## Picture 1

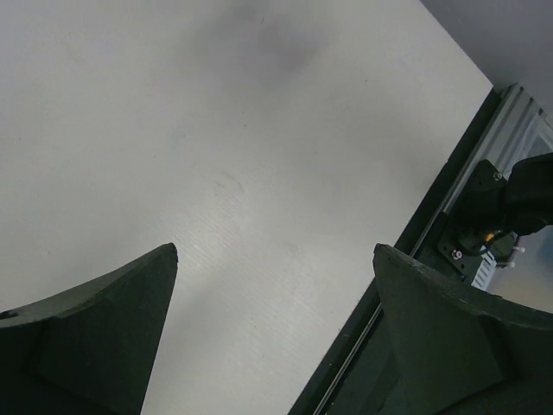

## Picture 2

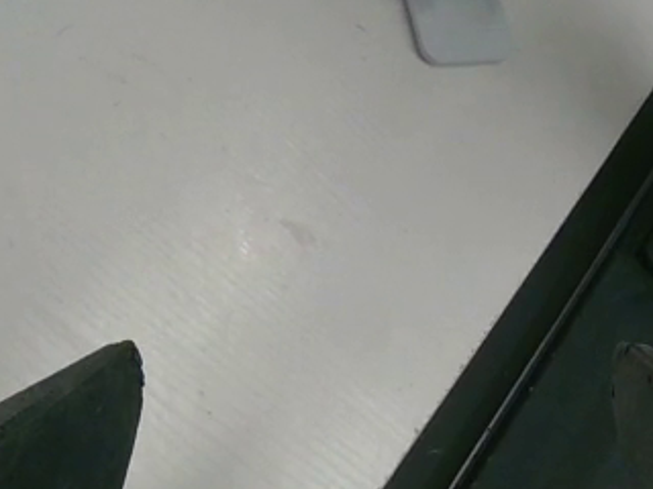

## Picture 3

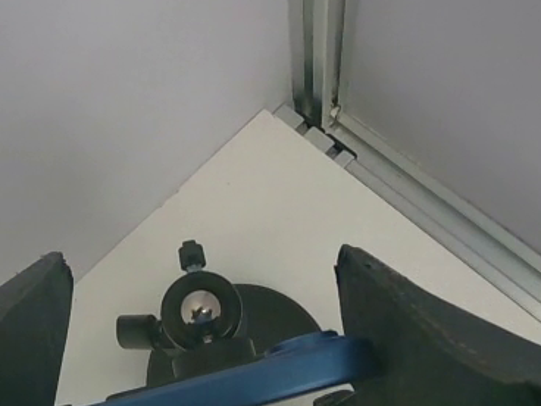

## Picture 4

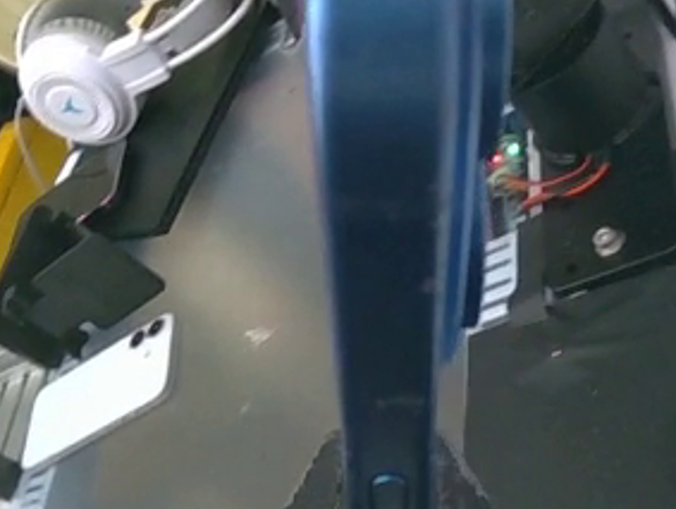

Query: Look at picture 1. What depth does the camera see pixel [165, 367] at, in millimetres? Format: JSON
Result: {"answer_mm": 342}
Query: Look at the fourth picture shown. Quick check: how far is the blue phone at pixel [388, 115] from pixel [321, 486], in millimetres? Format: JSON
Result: {"answer_mm": 66}
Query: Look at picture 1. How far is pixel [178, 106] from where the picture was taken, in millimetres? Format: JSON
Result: {"answer_mm": 396}
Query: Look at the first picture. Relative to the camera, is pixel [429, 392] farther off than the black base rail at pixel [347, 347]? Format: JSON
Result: {"answer": false}
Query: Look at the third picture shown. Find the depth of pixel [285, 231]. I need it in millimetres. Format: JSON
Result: {"answer_mm": 383}
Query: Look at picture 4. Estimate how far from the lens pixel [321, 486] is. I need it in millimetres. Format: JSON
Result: {"answer_mm": 115}
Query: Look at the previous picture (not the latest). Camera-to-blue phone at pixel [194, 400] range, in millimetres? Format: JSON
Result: {"answer_mm": 102}
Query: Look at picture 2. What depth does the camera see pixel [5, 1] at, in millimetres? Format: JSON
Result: {"answer_mm": 390}
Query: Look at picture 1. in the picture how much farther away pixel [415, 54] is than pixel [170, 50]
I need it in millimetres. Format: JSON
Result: {"answer_mm": 151}
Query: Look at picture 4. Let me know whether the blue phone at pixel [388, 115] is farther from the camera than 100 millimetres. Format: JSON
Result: {"answer": false}
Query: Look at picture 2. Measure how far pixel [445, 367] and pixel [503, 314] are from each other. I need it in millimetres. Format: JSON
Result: {"answer_mm": 51}
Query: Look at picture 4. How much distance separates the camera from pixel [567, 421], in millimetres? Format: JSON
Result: {"answer_mm": 383}
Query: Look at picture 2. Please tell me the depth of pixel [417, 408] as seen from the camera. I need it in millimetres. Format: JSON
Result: {"answer_mm": 414}
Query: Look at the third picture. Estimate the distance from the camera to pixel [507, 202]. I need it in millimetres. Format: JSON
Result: {"answer_mm": 391}
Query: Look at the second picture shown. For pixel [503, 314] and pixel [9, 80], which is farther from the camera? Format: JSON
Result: {"answer": "pixel [503, 314]"}
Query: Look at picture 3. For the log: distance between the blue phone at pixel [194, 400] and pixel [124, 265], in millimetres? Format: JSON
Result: {"answer_mm": 290}
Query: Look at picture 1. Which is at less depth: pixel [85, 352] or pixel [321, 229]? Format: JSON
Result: {"answer": "pixel [85, 352]"}
